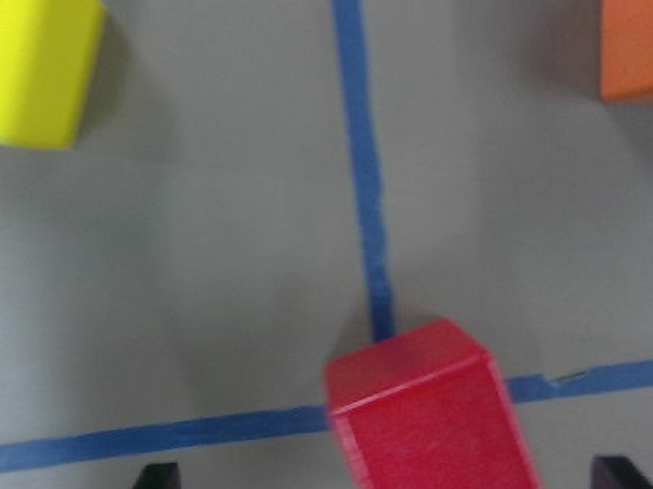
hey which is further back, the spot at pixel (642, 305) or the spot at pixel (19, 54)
Probably the spot at pixel (642, 305).
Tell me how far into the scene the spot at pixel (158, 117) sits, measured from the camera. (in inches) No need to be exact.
Maybe 10 inches.
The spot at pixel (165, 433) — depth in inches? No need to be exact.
10 inches, roughly.
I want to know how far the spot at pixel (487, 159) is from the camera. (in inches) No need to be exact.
Approximately 10 inches.
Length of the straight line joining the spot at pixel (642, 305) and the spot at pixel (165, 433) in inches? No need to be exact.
Around 8 inches, point to point.
